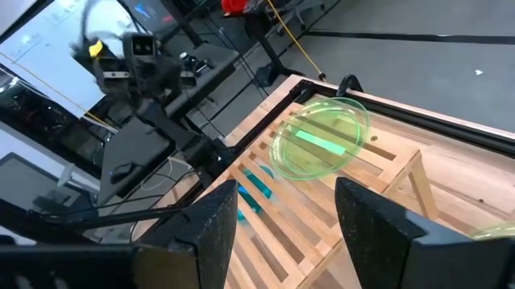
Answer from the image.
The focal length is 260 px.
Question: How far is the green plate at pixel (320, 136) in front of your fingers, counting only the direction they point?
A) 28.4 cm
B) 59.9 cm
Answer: A

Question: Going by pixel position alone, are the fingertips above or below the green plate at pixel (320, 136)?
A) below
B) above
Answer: A

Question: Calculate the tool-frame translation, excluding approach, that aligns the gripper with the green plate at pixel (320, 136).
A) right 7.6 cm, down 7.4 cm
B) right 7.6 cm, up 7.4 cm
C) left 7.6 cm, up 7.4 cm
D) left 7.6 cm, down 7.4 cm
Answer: A

